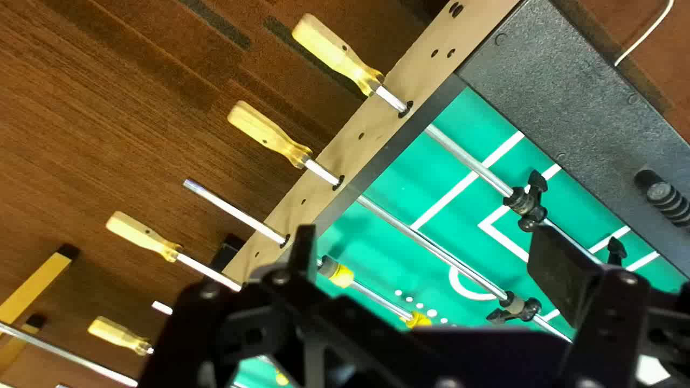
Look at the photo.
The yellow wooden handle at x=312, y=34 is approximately 1.4 inches in width.
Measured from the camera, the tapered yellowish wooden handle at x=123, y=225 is 25.0 inches away.
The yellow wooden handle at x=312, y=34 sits 18.4 inches from the camera.
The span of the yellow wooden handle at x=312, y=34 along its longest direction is 4.8 inches.
